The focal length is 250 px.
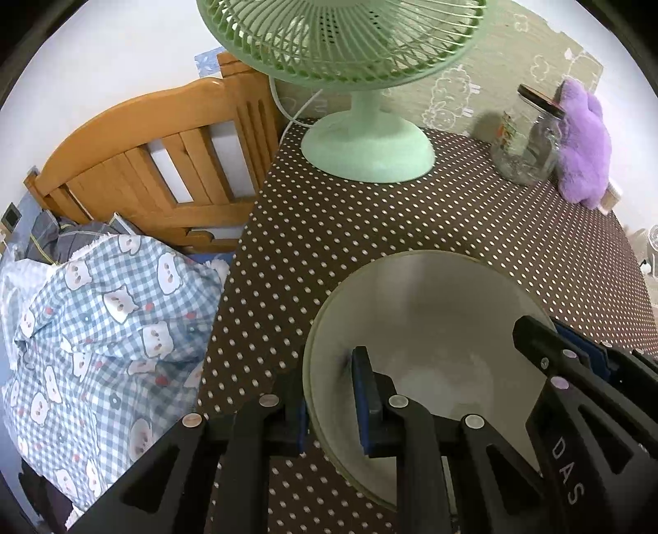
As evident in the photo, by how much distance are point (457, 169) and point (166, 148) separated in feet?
1.644

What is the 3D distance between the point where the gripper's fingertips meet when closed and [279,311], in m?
0.070

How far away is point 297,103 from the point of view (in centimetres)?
31.4

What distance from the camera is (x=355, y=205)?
23.8 centimetres

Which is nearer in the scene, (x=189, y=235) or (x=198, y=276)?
(x=198, y=276)

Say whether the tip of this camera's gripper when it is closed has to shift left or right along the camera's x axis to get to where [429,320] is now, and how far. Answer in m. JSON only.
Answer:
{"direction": "right", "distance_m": 0.058}

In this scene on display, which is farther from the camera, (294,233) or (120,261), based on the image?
(120,261)

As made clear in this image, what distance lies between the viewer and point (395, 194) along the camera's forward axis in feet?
0.807

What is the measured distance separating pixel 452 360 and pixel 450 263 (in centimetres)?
5.8

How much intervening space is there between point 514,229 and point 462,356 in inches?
7.43

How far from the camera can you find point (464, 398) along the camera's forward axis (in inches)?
4.92

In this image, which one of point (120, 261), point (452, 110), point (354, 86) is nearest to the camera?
point (354, 86)

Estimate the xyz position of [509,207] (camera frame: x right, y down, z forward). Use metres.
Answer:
(0.219, -0.096, 0.244)

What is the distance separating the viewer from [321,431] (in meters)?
0.076

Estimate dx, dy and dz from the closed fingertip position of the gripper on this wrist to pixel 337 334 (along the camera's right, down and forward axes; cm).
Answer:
(0.3, -1.3, -1.7)

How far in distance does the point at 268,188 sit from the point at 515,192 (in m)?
0.318

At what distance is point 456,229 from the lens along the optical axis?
22.4 cm

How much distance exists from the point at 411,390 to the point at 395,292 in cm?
5.9

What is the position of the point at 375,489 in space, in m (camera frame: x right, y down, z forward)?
(0.015, 0.069, 0.063)

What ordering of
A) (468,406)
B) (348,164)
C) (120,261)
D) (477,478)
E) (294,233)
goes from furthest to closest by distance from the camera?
(120,261) → (348,164) → (294,233) → (468,406) → (477,478)

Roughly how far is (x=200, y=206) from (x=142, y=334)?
31.1cm

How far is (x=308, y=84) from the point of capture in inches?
6.30

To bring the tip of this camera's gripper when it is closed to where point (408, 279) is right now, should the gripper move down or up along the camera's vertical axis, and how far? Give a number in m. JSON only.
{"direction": "up", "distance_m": 0.038}

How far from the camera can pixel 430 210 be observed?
9.24 inches

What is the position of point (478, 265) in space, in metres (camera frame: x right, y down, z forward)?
(0.080, -0.011, 0.120)

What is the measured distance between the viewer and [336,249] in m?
0.213

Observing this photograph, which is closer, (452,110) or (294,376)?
(294,376)
